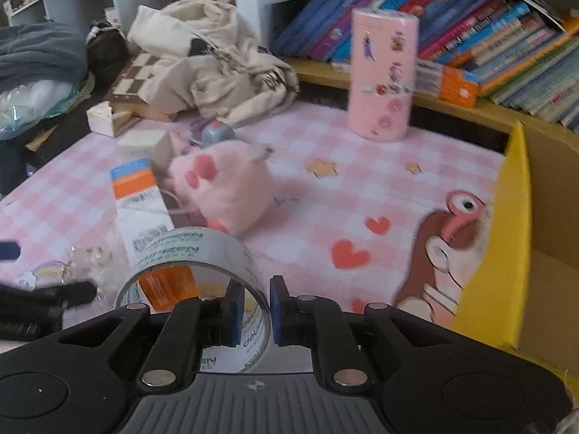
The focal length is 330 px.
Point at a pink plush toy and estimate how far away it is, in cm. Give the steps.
Pixel: (224, 180)
Edge pixels: (211, 146), (239, 233)
Apparent size = √((239 − 211)² + (233 − 146)²) = 91 px
Actual size ≈ 7.8 cm
Depth = focal length × actual size / apparent size = 330 × 7.8 / 91 = 28.3 cm
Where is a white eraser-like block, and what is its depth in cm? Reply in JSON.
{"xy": [137, 144], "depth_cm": 31.1}
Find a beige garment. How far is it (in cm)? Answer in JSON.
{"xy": [237, 83], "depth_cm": 44.3}
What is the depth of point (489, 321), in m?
0.11
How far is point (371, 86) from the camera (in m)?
0.35
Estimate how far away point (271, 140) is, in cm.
41.4
